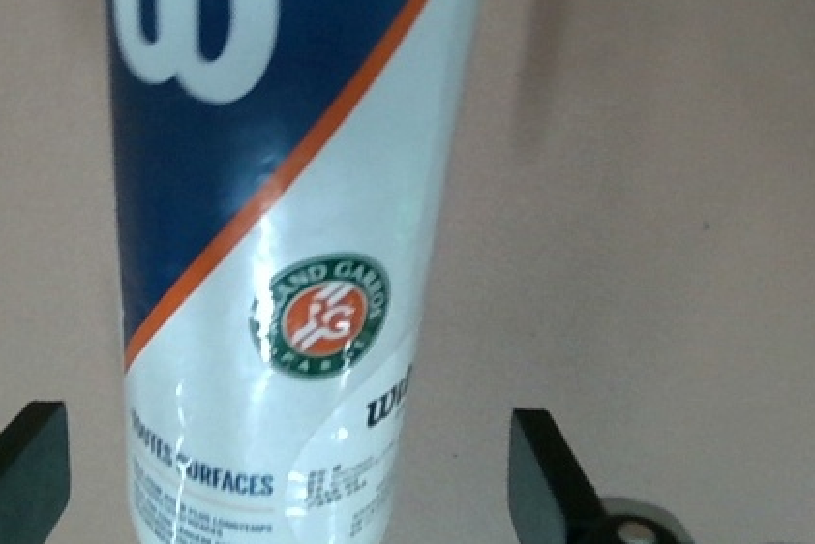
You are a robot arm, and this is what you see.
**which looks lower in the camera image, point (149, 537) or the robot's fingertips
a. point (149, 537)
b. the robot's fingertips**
a

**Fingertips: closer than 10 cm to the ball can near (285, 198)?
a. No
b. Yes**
b

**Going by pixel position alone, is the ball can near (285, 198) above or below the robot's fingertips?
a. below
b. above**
b

